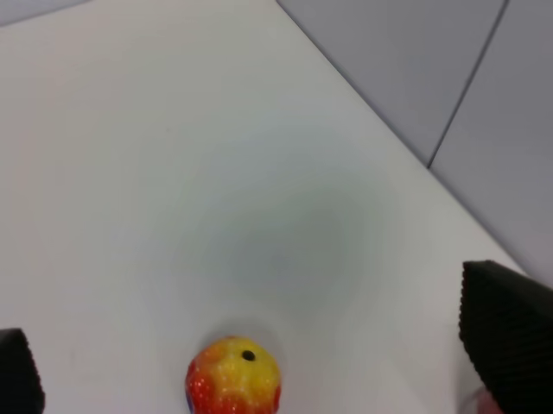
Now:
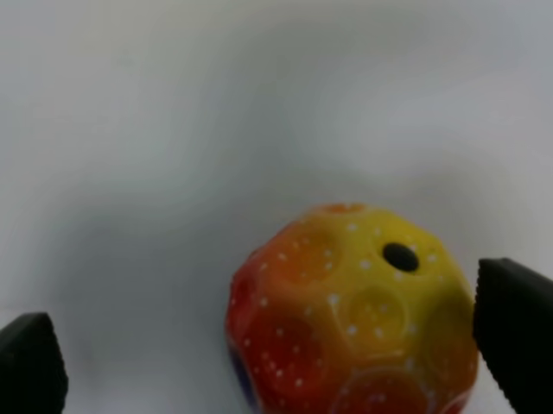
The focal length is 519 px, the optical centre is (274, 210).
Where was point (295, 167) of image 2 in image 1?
[221, 326]
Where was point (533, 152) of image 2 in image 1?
[323, 326]
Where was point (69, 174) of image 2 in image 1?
[129, 324]
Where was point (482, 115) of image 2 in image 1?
[304, 308]
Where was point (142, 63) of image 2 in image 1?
[164, 277]
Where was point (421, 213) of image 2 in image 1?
[271, 349]
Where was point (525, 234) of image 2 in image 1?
[312, 361]
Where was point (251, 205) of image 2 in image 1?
[201, 341]
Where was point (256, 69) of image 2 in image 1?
[211, 282]
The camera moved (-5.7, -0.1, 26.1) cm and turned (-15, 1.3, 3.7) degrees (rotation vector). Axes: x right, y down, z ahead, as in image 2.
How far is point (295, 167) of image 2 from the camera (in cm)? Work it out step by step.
Same point in image 1: (221, 326)
Lens distortion: small
Without the rotation = (221, 326) rotated by (15, -1.3, -3.7) degrees = (214, 192)
Disparity in x = 214 - 295 = -81 px
Pixels from centre = 214 - 274 = -60 px
Depth = (focal length · move right - pixels from centre · move ahead) / disparity = (519 · (-5.7) - (-60) · 26.1) / (-81) = (-2958.3 - (-1566)) / (-81) = -1392.3 / (-81) = 17.2 cm
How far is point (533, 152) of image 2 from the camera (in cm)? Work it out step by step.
Same point in image 1: (323, 326)
Lens distortion: small
Without the rotation = (323, 326) rotated by (15, -1.3, -3.7) degrees = (313, 185)
Disparity in x = 313 - 533 = -220 px
Pixels from centre = 313 - 274 = 39 px
Depth = (focal length · move right - pixels from centre · move ahead) / disparity = (519 · (-5.7) - 39 · 26.1) / (-220) = (-2958.3 - 1017.9) / (-220) = -3976.2 / (-220) = 18.1 cm
